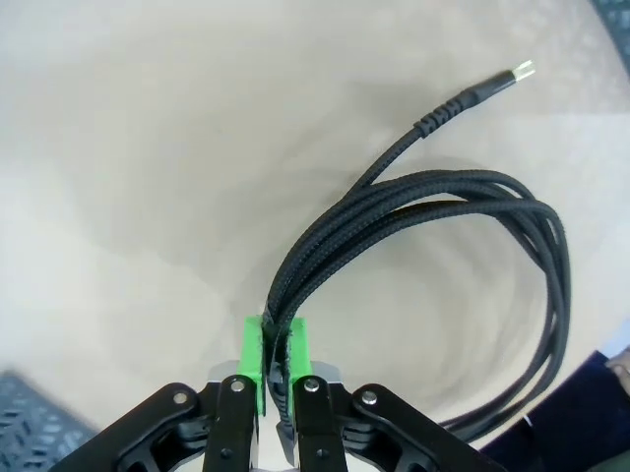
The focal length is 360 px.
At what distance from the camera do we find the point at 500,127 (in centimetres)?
14.8

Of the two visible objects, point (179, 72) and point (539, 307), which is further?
point (539, 307)

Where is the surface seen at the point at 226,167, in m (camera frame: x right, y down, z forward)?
(-0.038, -0.033, 0.147)

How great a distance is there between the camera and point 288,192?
153 millimetres

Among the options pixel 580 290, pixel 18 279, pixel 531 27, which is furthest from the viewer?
pixel 580 290

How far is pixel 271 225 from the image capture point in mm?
158

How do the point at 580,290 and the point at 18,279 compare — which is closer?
the point at 18,279

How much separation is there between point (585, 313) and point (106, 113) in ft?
1.01

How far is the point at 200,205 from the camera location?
5.99 inches

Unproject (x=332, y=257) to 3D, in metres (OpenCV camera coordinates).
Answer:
(0.006, 0.004, 0.128)

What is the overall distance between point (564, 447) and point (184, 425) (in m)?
0.52

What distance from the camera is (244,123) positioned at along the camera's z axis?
0.14 metres

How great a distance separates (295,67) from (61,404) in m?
0.27

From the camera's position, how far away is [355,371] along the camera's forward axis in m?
0.19

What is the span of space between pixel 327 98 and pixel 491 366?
7.39 inches

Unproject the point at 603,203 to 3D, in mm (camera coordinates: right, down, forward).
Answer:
(175, -26, 167)

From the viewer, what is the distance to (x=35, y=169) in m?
0.14

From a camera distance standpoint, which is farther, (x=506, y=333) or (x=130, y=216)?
(x=506, y=333)

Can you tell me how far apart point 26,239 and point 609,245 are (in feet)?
1.15

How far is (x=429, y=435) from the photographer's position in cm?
7.8

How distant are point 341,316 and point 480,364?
102mm

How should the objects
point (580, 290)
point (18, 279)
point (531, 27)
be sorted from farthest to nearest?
point (580, 290) > point (18, 279) > point (531, 27)

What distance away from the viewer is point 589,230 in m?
0.17
